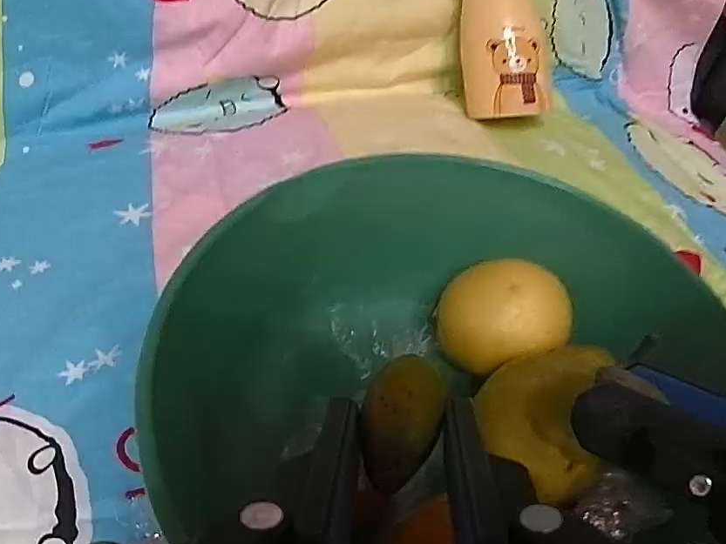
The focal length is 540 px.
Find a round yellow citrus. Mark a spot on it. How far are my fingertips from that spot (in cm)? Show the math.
Where the fingertips would meet: pixel (406, 421), depth ≈ 13.1 cm
Round yellow citrus: pixel (499, 312), depth ≈ 20.5 cm
Forward = object depth − fingertip depth = 20.5 − 13.1 = 7.4 cm
Right of the fingertips ≈ 3.6 cm
Down from the fingertips ≈ -2.3 cm
Total distance = √(forward² + right² + down²) = √(7.4² + 3.6² + (-2.3)²) = 8.5 cm
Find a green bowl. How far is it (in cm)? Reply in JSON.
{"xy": [320, 280], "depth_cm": 21.1}
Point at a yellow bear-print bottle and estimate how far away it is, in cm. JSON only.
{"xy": [504, 56], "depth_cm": 36.4}
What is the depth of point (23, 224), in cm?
25.0
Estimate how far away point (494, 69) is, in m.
0.368
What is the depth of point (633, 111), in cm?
52.1
